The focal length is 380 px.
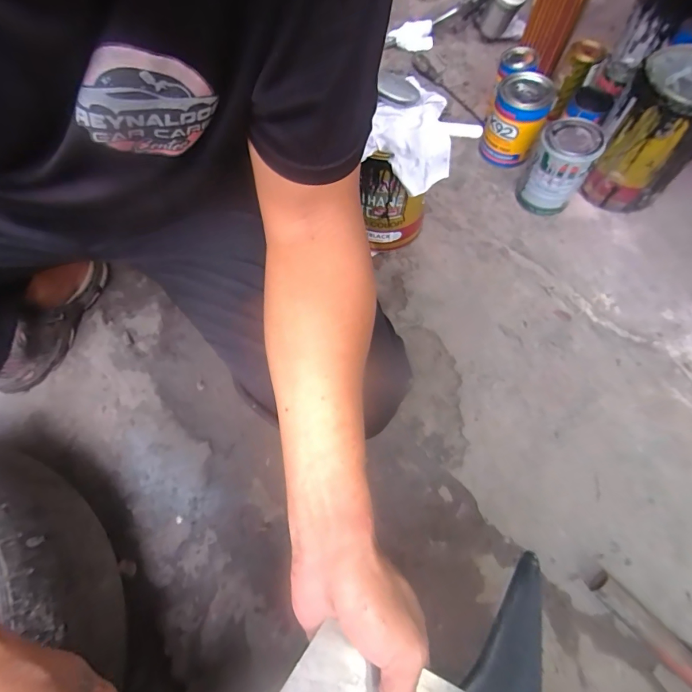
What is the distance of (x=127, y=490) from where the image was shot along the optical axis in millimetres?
582

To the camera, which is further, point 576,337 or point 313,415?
point 576,337

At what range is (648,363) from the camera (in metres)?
0.62

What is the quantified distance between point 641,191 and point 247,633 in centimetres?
95.9

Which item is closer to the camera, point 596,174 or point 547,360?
point 547,360

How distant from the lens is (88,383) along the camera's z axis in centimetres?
64.3

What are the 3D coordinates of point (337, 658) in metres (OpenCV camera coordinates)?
(-0.005, 0.203, 0.248)

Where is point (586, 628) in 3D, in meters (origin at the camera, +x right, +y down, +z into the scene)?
(0.312, 0.367, 0.496)

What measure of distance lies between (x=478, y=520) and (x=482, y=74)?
1.00 metres

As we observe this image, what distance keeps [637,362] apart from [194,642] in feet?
2.57

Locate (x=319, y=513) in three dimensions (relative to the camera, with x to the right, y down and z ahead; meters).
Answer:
(-0.017, 0.111, 0.254)

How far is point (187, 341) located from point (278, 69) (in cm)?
54.4

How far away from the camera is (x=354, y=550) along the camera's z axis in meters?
0.24

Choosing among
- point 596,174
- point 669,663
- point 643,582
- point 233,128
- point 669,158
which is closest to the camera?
point 233,128

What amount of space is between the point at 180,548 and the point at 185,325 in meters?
0.36

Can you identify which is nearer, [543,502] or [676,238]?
[543,502]

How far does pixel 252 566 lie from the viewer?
0.54 meters

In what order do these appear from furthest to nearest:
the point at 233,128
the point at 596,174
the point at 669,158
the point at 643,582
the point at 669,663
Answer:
the point at 596,174 > the point at 669,158 > the point at 643,582 > the point at 669,663 > the point at 233,128

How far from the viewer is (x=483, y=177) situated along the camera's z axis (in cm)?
80.0

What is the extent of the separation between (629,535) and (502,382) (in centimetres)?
26.4

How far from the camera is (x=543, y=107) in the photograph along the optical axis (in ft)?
2.26

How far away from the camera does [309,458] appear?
0.27 m

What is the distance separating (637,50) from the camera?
766mm
